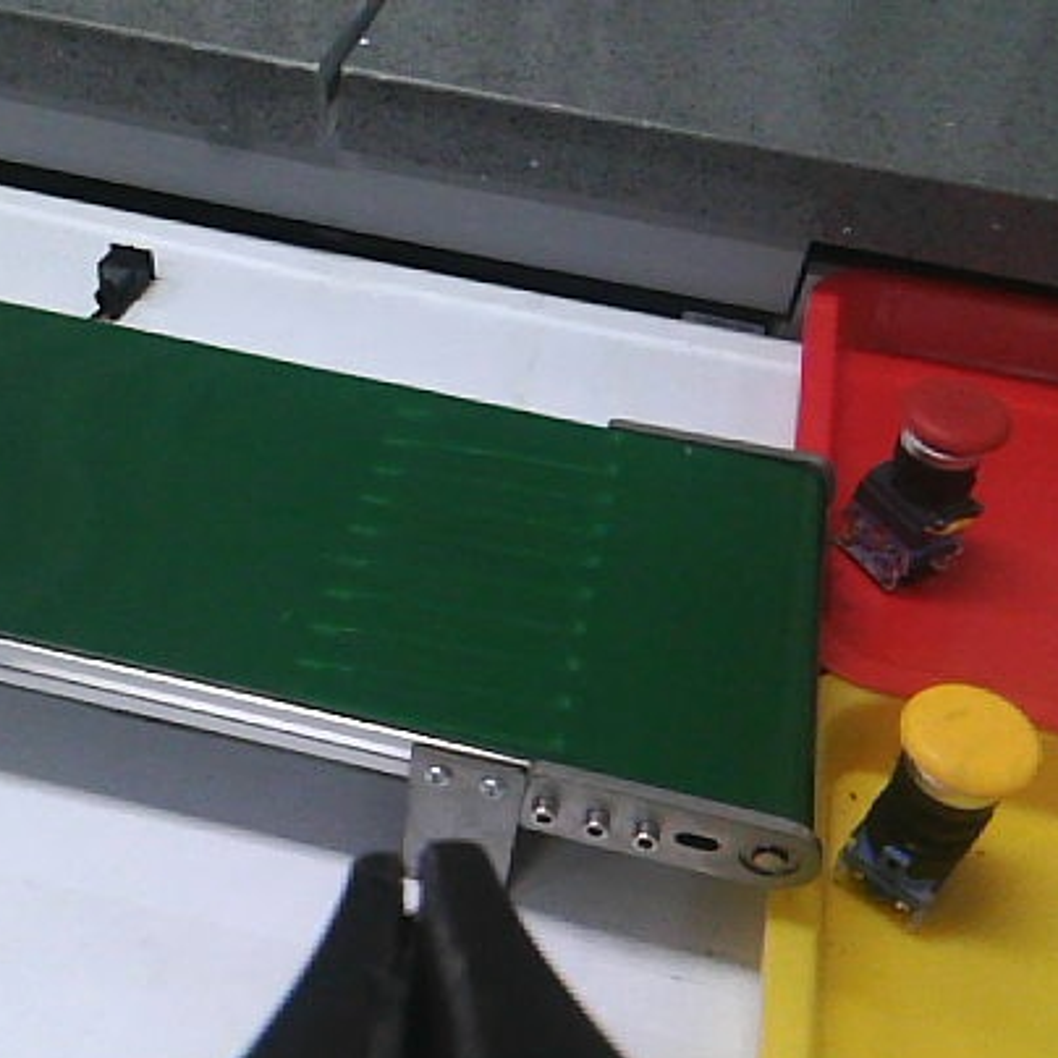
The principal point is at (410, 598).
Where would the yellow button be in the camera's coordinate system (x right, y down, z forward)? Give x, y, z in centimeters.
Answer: (15.4, 4.1, 35.5)
